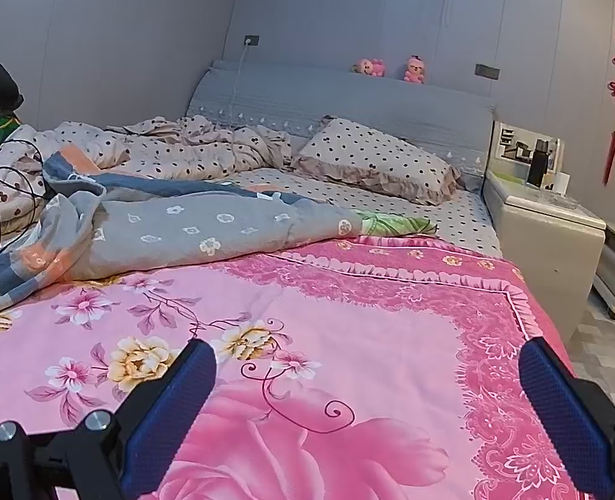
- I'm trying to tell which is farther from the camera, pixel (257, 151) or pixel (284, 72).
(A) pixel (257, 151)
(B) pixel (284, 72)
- B
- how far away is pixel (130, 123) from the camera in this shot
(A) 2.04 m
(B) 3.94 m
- A
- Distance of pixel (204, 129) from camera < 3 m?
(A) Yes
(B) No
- A
